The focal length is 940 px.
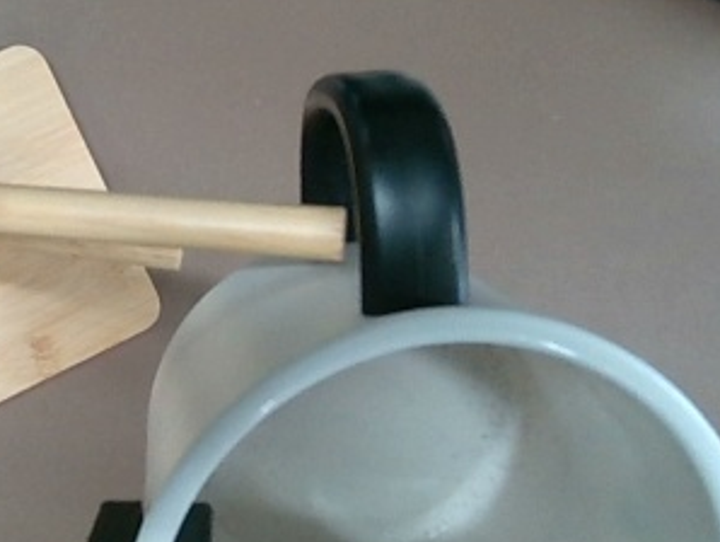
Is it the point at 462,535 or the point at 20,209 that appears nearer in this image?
the point at 20,209

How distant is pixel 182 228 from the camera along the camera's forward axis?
0.169 meters

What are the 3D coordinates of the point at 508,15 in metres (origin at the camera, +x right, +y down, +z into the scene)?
(0.085, -0.149, 0.562)

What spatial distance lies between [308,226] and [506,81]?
0.418 metres

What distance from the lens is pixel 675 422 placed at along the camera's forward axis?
0.145 m

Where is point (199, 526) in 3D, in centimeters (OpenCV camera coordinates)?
(-2.6, 4.1, 15.1)

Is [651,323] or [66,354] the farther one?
[651,323]

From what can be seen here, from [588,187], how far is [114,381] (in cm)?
29.9

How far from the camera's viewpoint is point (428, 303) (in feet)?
0.447

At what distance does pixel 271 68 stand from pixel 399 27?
0.080m

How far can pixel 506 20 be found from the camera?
1.842ft

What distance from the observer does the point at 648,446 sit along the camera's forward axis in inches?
6.41

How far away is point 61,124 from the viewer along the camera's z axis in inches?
18.17

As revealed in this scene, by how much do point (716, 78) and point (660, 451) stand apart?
505 millimetres

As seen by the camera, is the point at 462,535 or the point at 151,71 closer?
the point at 462,535

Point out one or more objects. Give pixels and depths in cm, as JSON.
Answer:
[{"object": "rack peg", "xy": [80, 221], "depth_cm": 16.9}]

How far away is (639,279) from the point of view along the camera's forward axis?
0.590 metres

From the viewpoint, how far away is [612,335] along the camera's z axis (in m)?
0.584
